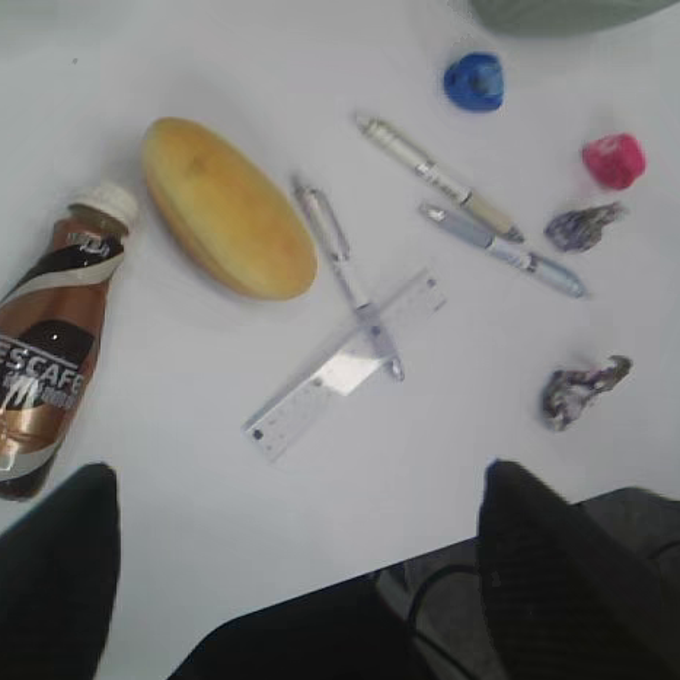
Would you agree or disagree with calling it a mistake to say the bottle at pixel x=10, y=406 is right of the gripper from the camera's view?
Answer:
agree
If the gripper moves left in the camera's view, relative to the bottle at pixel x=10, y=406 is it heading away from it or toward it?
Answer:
toward it
